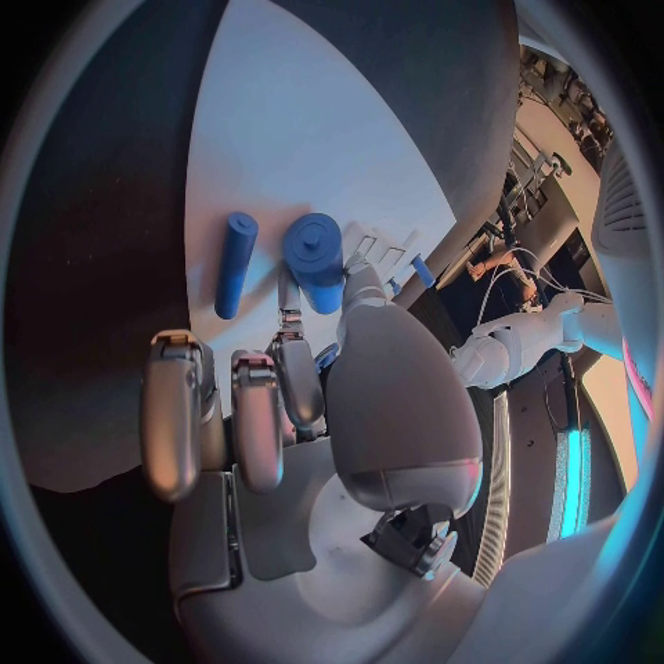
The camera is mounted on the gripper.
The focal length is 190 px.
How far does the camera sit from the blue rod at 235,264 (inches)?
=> Roughly 3.1 in
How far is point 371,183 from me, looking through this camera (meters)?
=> Roughly 0.107 m
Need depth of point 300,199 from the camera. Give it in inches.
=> Roughly 3.5 in
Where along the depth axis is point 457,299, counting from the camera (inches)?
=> Roughly 82.5 in
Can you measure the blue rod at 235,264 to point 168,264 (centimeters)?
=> Roughly 3.5 cm
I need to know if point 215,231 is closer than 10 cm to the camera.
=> Yes
